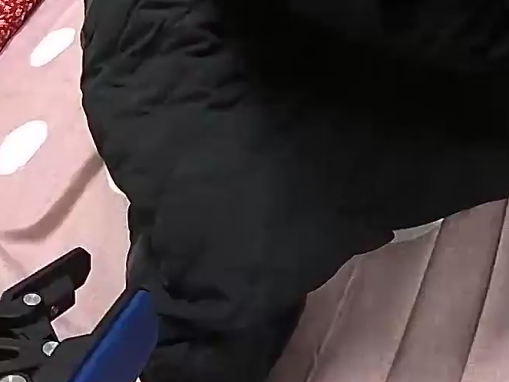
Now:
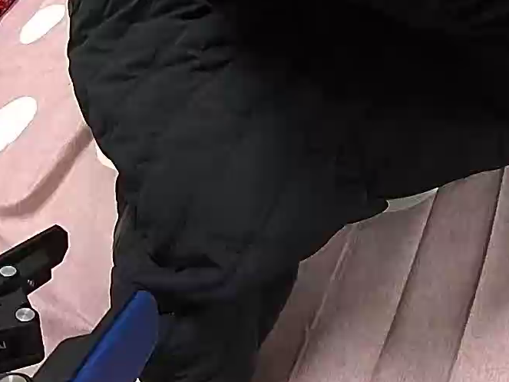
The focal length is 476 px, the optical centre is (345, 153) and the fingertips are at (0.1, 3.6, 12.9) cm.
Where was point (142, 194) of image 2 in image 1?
[156, 225]
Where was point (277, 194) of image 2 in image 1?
[287, 225]
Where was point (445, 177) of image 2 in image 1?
[450, 208]
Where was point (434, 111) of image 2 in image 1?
[439, 145]
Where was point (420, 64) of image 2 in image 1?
[425, 99]
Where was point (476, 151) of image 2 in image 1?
[480, 180]
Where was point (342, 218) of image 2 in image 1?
[349, 249]
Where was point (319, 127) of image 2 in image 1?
[328, 159]
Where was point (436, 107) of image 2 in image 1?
[441, 141]
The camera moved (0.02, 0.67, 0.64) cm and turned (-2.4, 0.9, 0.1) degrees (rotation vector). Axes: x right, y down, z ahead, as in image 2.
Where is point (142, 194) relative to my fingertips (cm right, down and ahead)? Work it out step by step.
Same point in image 1: (156, 225)
Lens distortion: too large to triangulate
Estimated depth: about 17.3 cm
Right of the camera: about -7.9 cm
Down from the camera: about 1.6 cm
Offset = (right, down, depth) - fingertips = (-7.9, 1.6, 17.3) - (0.1, 3.6, 12.9) = (-8.0, -2.0, 4.4) cm
Between the fingers? no
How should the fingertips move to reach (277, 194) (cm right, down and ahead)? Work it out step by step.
Same point in image 1: (287, 225)
Lens distortion: too large to triangulate
Estimated depth: about 18.5 cm
Right of the camera = (x - centre x) * depth / focal length = (277 - 345) * 18.5 / 476 = -2.6 cm
Down from the camera = (y - centre y) * depth / focal length = (194 - 153) * 18.5 / 476 = 1.6 cm
Offset = (right, down, depth) - fingertips = (-2.6, 1.6, 18.5) - (0.1, 3.6, 12.9) = (-2.7, -2.0, 5.6) cm
Between the fingers? no
